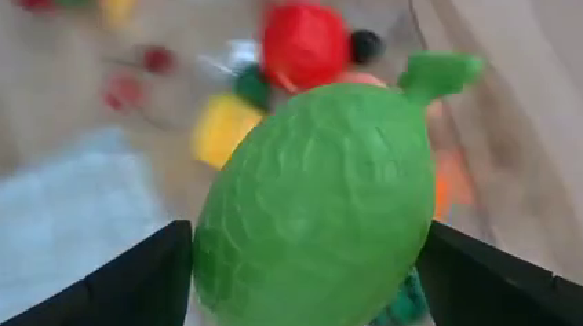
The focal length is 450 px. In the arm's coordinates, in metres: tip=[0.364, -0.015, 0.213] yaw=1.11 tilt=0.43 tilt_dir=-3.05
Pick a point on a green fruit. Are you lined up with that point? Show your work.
Green fruit: pixel (314, 237)
Spot straight below the gripper: (316, 240)
Gap right in the picture ~ 0.004 m
Gap up in the picture ~ 0.004 m
Picture right, in the arm's axes = (cos(yaw), sin(yaw)) = (cos(1.11), sin(1.11)) = (0.445, 0.896)
Picture up, in the arm's axes = (-sin(yaw), cos(yaw)) = (-0.896, 0.445)
Move = gap right * picture right + gap up * picture up = 0.004 * (0.445, 0.896) + 0.004 * (-0.896, 0.445) = (-0.002, 0.005) m
Goal = tip + move = (0.364, -0.015) + (-0.002, 0.005) = (0.362, -0.010) m
Length of the move = sqrt((-0.002)**2 + 0.005**2) = 0.005 m
Lined up (within 0.02 m)? 0.005 < 0.02, so yes
